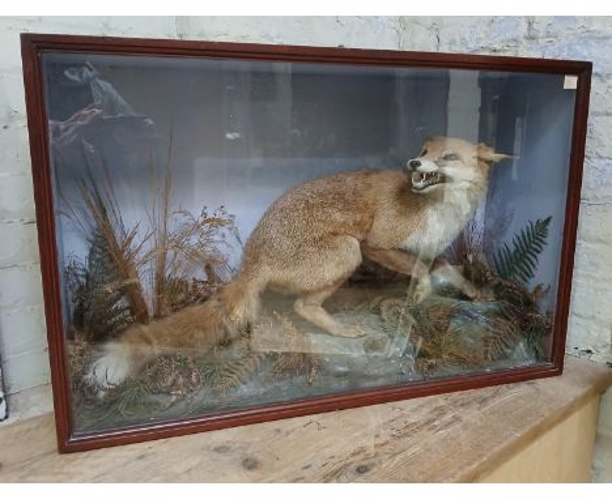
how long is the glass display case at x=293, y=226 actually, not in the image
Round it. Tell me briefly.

My estimate is 1.0 m.

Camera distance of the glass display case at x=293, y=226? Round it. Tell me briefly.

Maybe 1.7 m.

